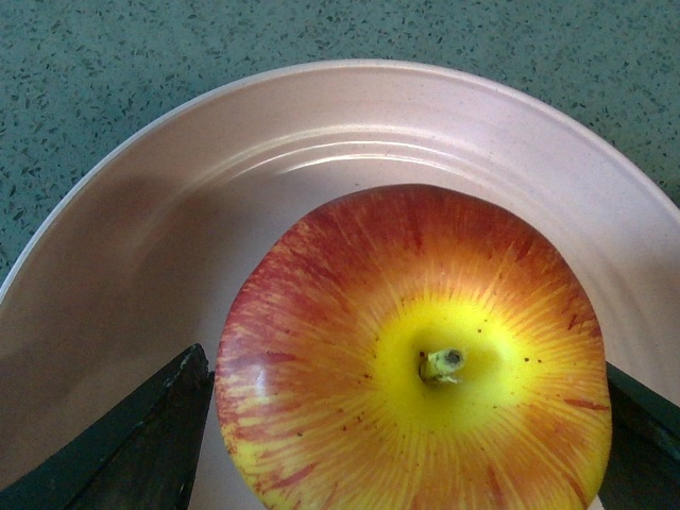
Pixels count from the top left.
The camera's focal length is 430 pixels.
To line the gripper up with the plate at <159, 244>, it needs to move 0.06 m to the left.
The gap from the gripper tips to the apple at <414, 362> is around 0.03 m.
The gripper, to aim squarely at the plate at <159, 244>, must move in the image up.
